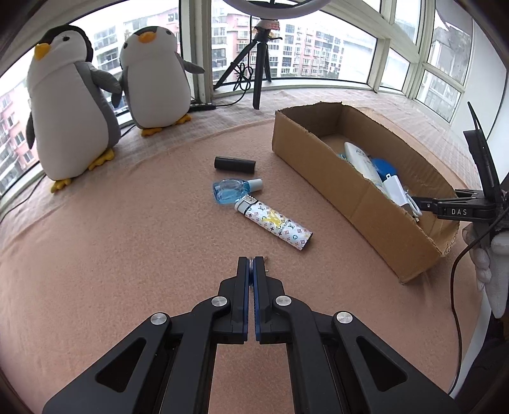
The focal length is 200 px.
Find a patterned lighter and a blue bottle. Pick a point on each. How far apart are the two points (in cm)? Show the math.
Patterned lighter: pixel (290, 231), depth ≈ 17.9 cm
Blue bottle: pixel (230, 190), depth ≈ 20.4 cm
Offset in the image plane ≈ 7.1 cm
Depth offset = 20.4 − 17.9 = 2.5 cm
Distance = √(offset in the image plane² + depth offset²) = √(7.1² + 2.5²) = 7.5 cm
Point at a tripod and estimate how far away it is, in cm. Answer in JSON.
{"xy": [262, 53], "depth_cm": 31.9}
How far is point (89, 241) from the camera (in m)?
0.170
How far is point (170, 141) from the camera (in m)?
0.294
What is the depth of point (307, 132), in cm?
19.2
